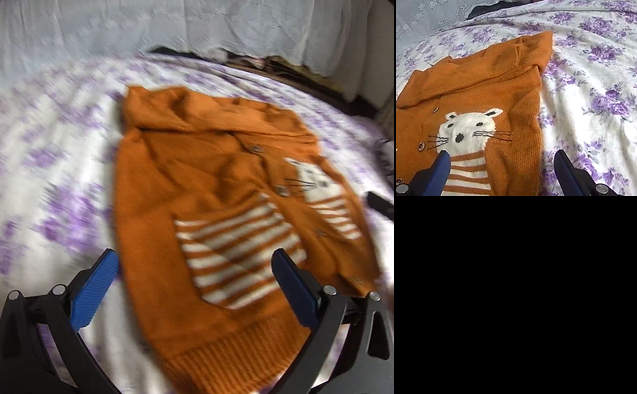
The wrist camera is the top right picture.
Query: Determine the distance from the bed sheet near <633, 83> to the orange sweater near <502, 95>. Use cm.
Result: 15.4
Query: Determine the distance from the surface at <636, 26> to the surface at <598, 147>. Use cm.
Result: 25.4
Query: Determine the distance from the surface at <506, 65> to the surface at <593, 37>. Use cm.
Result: 15.2
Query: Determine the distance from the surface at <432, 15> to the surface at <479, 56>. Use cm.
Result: 57.1
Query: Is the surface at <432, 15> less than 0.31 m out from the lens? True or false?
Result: False
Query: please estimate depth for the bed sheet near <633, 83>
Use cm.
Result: 16.3
